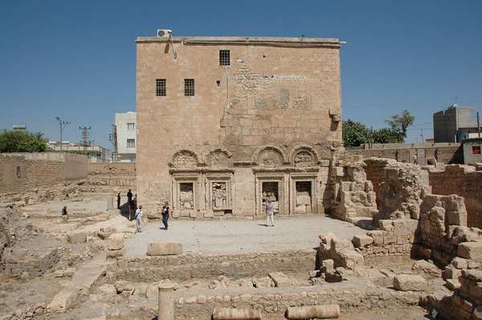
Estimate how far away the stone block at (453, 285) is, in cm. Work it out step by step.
Endpoints: (444, 284), (460, 284)
Actual size ≈ 36.7 cm
Size in pixels = 460 - 444 = 16 px
Focal length ≈ 370 px
Distance from the camera = focal length * actual size / size in pixels = 370 * 36.7 / 16 = 848.7 cm
